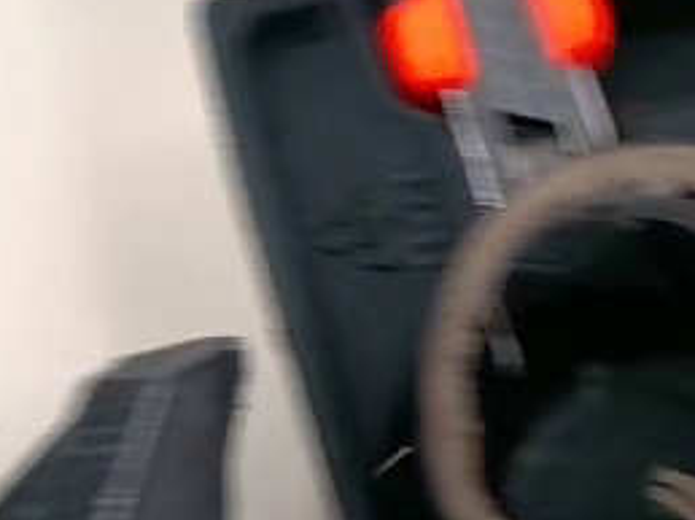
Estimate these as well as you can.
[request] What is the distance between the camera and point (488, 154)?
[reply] Along the camera's viewing axis, point (488, 154) is 0.135 m out.
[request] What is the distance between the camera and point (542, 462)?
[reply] Along the camera's viewing axis, point (542, 462) is 0.122 m out.
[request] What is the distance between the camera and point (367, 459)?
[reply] Along the camera's viewing axis, point (367, 459) is 0.115 m out.
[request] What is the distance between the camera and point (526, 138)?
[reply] Along the camera's viewing axis, point (526, 138) is 0.138 m out.
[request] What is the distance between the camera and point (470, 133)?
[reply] Along the camera's viewing axis, point (470, 133) is 0.136 m out.
